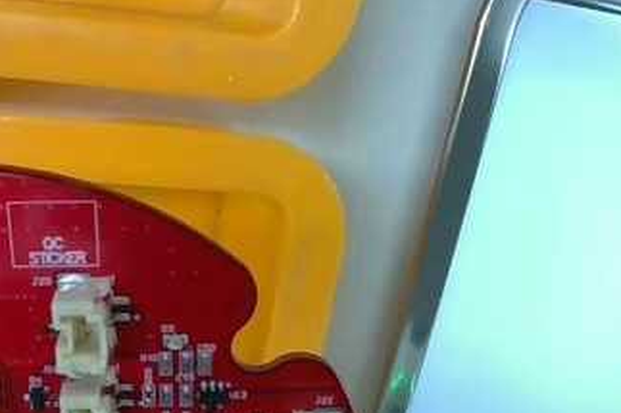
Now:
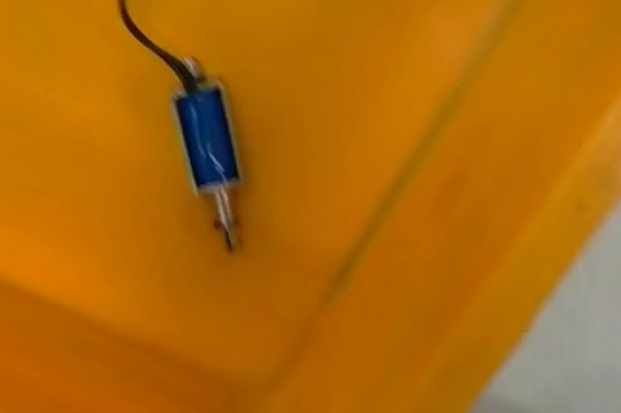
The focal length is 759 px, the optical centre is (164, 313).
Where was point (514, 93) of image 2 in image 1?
out of view
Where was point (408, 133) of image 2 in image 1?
out of view
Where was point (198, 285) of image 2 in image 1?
out of view
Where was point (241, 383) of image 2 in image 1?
[184, 11]
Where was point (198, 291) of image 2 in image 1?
out of view
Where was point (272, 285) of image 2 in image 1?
out of view
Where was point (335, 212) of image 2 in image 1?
out of view
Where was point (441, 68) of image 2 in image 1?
out of view
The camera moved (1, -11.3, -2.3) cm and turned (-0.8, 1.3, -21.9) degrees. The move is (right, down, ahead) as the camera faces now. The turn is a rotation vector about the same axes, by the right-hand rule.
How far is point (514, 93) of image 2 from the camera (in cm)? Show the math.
In image 1: out of view, so can't triangulate
Depth by eye ≈ 19.7 cm
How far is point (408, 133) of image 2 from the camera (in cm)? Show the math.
In image 1: out of view, so can't triangulate
Depth by eye ≈ 22.5 cm
